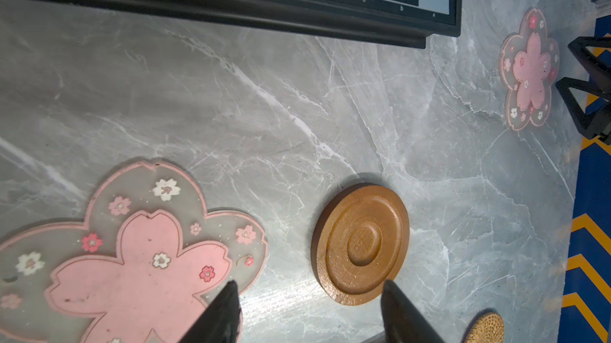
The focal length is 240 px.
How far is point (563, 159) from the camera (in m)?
0.41
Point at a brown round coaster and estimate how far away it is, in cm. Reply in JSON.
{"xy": [362, 230], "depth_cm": 22.7}
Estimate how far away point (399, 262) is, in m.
0.24
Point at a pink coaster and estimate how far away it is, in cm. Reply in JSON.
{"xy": [530, 51], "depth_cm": 32.9}
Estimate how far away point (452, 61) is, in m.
0.26
